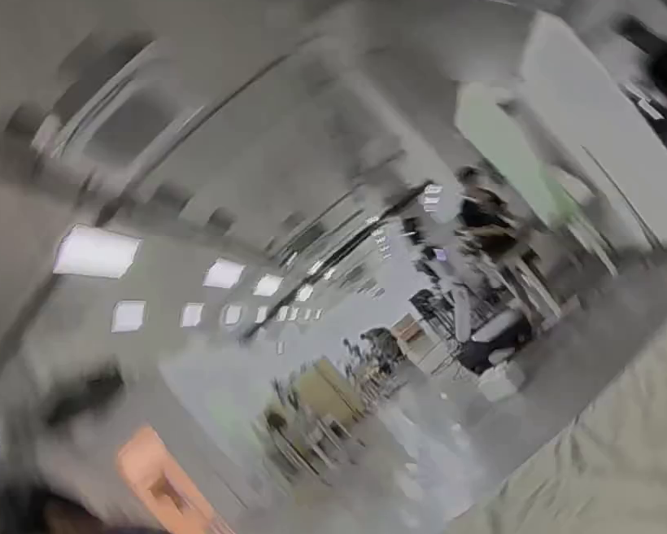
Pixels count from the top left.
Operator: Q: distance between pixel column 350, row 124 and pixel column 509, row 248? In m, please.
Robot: approximately 4.26 m
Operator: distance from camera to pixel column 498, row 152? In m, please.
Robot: approximately 4.15 m
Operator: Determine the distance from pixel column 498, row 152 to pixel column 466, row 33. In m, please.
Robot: approximately 3.23 m
